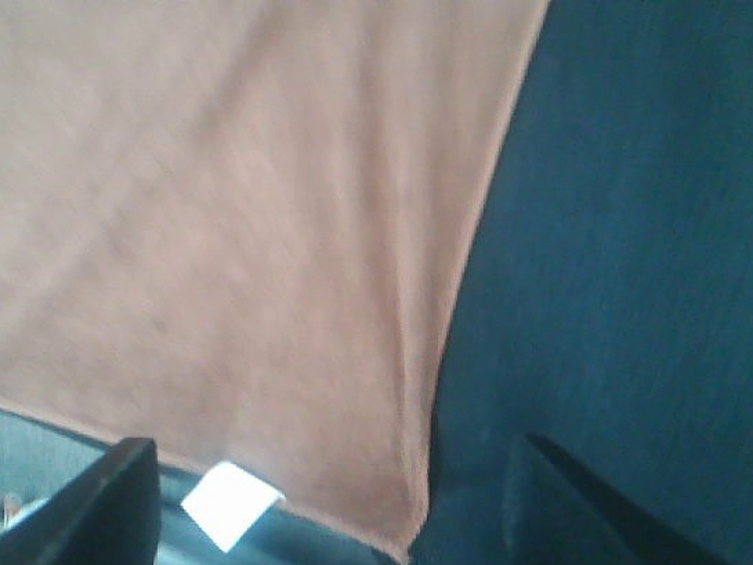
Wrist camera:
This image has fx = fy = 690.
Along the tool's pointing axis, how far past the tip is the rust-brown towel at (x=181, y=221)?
roughly 213 mm
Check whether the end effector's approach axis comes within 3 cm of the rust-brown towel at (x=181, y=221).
no
